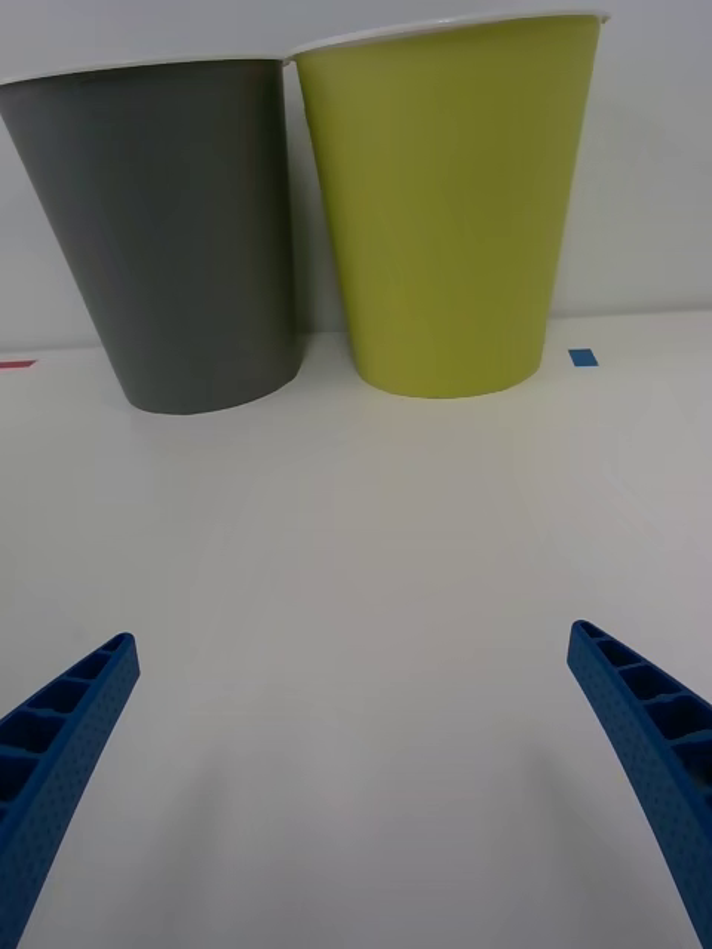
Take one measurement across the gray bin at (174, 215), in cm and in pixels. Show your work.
Physical size ≈ 23.0 cm
Opposite edges: (139, 66), (162, 411)
Size in the image = sqrt((162 - 139)^2 + (411 - 66)^2) = 346 px
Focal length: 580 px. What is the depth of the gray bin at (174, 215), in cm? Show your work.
Distance = focal length * physical size / size in the image = 580 * 23.0 / 346 = 38.6 cm
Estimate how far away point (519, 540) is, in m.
0.299
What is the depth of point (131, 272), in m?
0.397
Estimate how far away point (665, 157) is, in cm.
48.9
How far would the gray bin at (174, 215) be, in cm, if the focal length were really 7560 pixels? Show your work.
Distance = focal length * physical size / size in the image = 7560 * 23.0 / 346 = 502.5 cm
